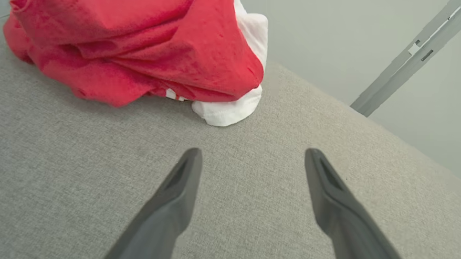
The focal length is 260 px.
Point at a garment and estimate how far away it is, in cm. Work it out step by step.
Location: (140, 35)
Edges: (10, 4), (266, 55)
Span in pixels = √((266 - 10)² + (55 - 4)²) = 261 px
Actual span ≈ 18.9 cm
Depth = focal length · actual span / span in pixels = 260 · 18.9 / 261 = 18.8 cm
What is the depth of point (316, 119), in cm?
37.1
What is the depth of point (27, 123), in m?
0.187
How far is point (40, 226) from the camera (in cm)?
15.5
